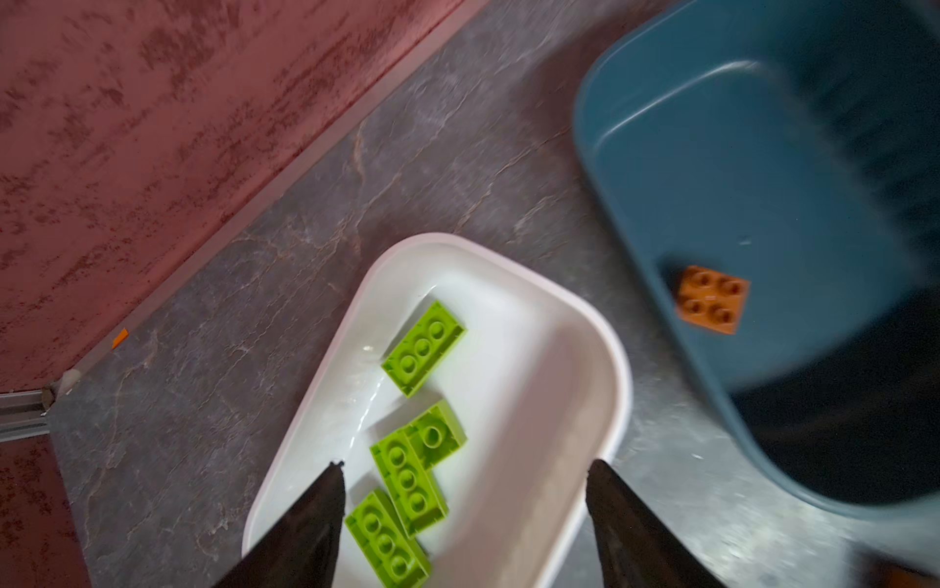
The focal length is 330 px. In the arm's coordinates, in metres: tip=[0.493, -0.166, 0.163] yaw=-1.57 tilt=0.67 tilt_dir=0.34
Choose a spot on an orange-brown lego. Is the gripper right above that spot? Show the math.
Orange-brown lego: pixel (713, 295)
Spot straight below the gripper: (515, 403)
Error right in the picture ≈ 0.121 m
Error up in the picture ≈ 0.064 m
Picture right, in the arm's axes = (cos(yaw), sin(yaw)) = (cos(-1.57), sin(-1.57)) = (0.001, -1.000)
Picture up, in the arm's axes = (-sin(yaw), cos(yaw)) = (1.000, 0.001)
Move = error right · picture right + error up · picture up = 0.121 · (0.001, -1.000) + 0.064 · (1.000, 0.001) = (0.064, -0.121) m
Goal = tip + move = (0.493, -0.166) + (0.064, -0.121) = (0.557, -0.287) m
Distance to move = √(0.064² + (-0.121)²) = 0.137 m
Lined up (within 0.02 m)? 0.137 ≥ 0.02, so no
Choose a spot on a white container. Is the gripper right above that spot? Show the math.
White container: pixel (533, 382)
Spot straight below the gripper: (515, 403)
Error right in the picture ≈ 0.013 m
Error up in the picture ≈ 0.014 m
Picture right, in the arm's axes = (cos(yaw), sin(yaw)) = (cos(-1.57), sin(-1.57)) = (0.001, -1.000)
Picture up, in the arm's axes = (-sin(yaw), cos(yaw)) = (1.000, 0.001)
Move = error right · picture right + error up · picture up = 0.013 · (0.001, -1.000) + 0.014 · (1.000, 0.001) = (0.014, -0.013) m
Goal = tip + move = (0.493, -0.166) + (0.014, -0.013) = (0.507, -0.179) m
Distance to move = √(0.014² + (-0.013)²) = 0.019 m
Lined up (within 0.02 m)? 0.019 < 0.02, so yes
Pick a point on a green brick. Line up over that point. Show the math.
Green brick: pixel (393, 552)
Spot straight below the gripper: (515, 403)
Error right in the picture ≈ -0.088 m
Error up in the picture ≈ -0.096 m
Picture right, in the arm's axes = (cos(yaw), sin(yaw)) = (cos(-1.57), sin(-1.57)) = (0.001, -1.000)
Picture up, in the arm's axes = (-sin(yaw), cos(yaw)) = (1.000, 0.001)
Move = error right · picture right + error up · picture up = -0.088 · (0.001, -1.000) + (-0.096) · (1.000, 0.001) = (-0.096, 0.088) m
Goal = tip + move = (0.493, -0.166) + (-0.096, 0.088) = (0.397, -0.078) m
Distance to move = √((-0.096)² + 0.088²) = 0.130 m
Lined up before moving (within 0.02 m)? 0.130 ≥ 0.02, so no
